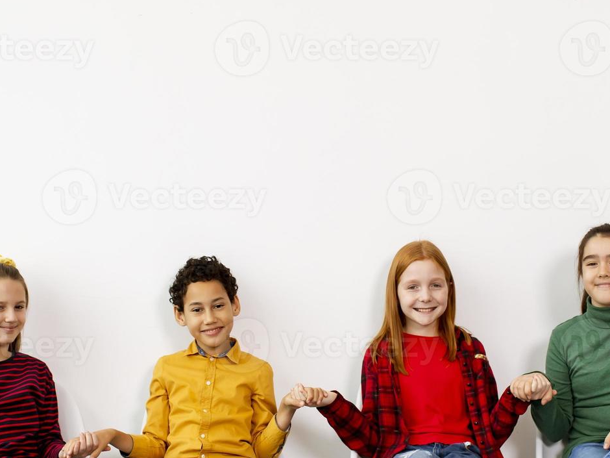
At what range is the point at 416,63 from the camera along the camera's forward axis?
263 cm

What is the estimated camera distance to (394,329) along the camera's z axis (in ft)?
8.01

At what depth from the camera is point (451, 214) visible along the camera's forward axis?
8.58ft

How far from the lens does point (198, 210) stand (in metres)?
2.58

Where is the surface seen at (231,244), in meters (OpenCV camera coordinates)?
(-0.24, 0.05, 2.58)

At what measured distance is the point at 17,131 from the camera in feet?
8.39

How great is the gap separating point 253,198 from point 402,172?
51 cm

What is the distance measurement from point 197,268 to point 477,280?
36.9 inches

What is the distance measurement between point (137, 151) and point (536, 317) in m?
1.45

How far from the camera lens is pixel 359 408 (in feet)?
7.99

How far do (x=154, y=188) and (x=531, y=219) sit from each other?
4.17 ft

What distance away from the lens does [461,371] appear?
7.84 ft

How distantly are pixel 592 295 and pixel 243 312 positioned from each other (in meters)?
1.11

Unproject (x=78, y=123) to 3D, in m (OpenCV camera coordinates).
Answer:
(-0.76, -0.35, 2.57)

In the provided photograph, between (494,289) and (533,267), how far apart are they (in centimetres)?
15

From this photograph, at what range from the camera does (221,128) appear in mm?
2593

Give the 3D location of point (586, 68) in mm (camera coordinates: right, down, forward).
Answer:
(958, -546, 2646)

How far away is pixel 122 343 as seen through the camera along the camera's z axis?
2555 millimetres
